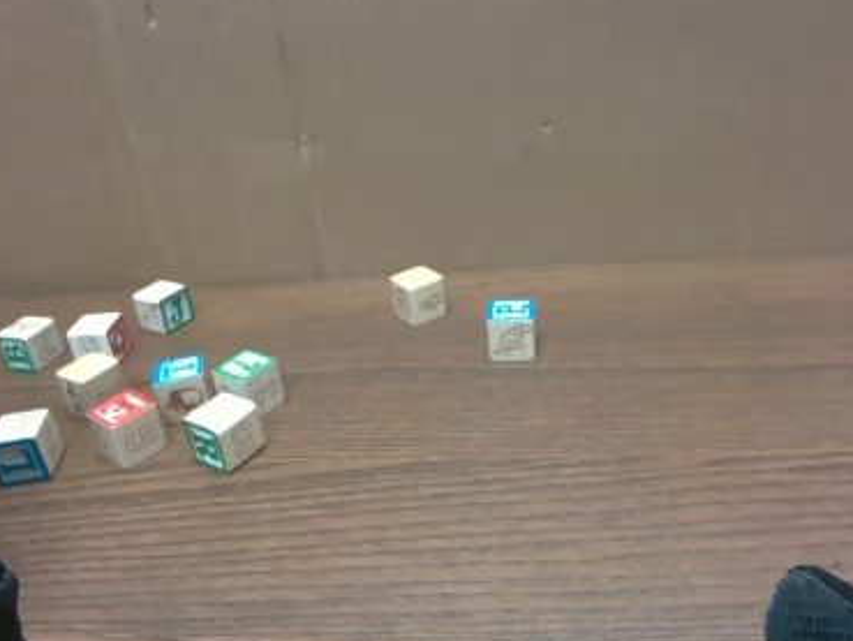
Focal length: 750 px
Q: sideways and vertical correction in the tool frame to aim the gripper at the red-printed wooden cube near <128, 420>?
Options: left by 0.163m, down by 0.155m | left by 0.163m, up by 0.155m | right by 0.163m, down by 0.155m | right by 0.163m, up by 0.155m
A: left by 0.163m, down by 0.155m
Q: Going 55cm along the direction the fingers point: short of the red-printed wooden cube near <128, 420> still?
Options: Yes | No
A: No
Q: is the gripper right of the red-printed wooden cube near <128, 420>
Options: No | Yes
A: Yes
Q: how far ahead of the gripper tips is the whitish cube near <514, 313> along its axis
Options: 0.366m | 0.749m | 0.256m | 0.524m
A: 0.366m
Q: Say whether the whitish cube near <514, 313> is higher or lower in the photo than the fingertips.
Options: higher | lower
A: higher
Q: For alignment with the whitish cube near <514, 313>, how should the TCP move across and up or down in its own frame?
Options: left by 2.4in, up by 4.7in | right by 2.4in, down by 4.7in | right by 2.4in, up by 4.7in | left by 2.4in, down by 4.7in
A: right by 2.4in, down by 4.7in
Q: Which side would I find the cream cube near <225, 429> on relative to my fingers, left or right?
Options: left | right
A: left
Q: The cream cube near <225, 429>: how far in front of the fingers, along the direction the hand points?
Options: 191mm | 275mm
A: 275mm
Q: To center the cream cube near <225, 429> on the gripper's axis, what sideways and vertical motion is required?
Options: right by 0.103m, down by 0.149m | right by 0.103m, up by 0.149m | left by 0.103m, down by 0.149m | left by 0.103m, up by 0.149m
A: left by 0.103m, down by 0.149m
